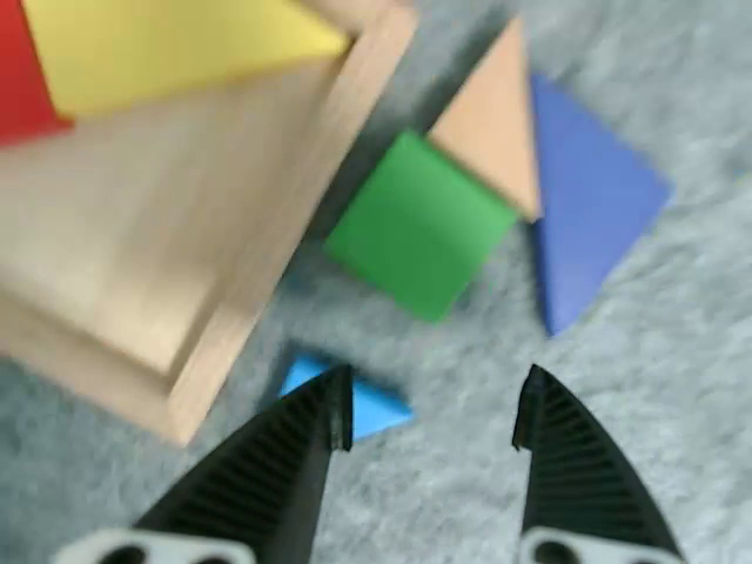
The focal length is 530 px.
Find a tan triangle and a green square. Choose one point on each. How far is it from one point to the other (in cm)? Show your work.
Tan triangle: at (494, 118), depth ≈ 12.9 cm
Green square: at (417, 225), depth ≈ 13.3 cm
Gap in the image plane ≈ 3.2 cm
Depth gap = 13.3 − 12.9 = 0.4 cm
Distance = √(gap in the image plane² + depth gap²) = √(3.2² + 0.4²) = 3.2 cm
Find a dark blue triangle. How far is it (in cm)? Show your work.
Pixel: (588, 200)
Edges: (540, 204), (665, 202)
Size in pixels = √((665 − 540)² + (204 − 202)²) = 125 px
True size ≈ 3.2 cm
Depth = focal length × true size ÷ size in pixels = 530 × 3.2 ÷ 125 = 13.6 cm
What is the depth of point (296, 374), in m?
0.14
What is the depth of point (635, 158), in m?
0.13
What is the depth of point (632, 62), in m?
0.14
